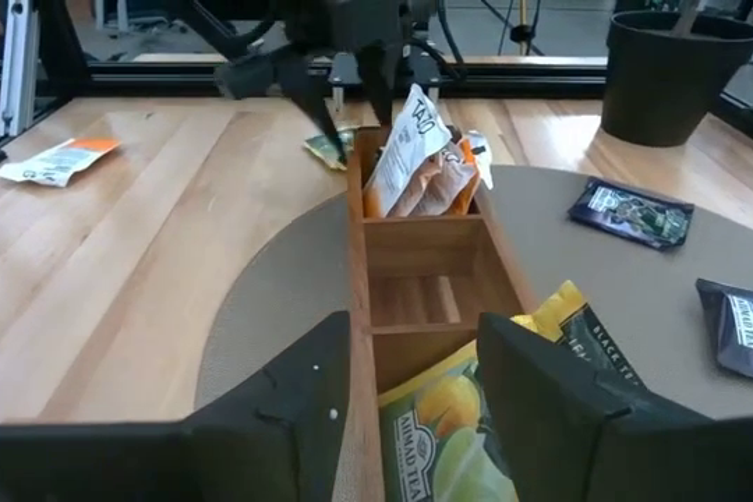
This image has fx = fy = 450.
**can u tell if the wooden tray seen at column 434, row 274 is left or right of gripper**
right

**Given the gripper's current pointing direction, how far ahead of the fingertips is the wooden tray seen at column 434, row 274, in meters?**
roughly 0.146 m

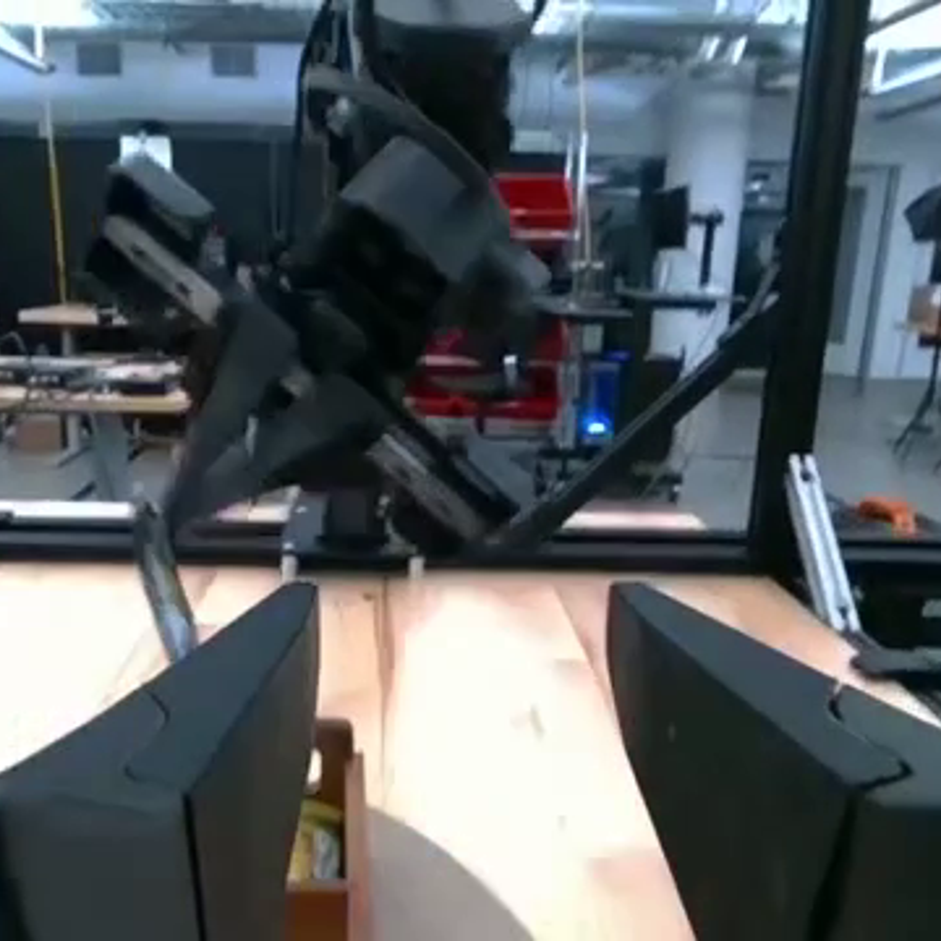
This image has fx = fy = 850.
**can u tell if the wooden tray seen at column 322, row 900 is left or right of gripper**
left

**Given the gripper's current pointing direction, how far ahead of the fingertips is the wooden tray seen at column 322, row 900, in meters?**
roughly 0.120 m

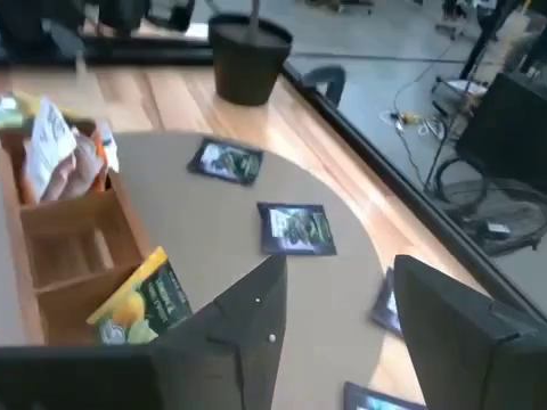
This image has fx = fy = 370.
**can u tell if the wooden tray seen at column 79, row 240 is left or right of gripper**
left

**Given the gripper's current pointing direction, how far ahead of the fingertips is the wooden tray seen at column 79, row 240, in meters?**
roughly 0.173 m

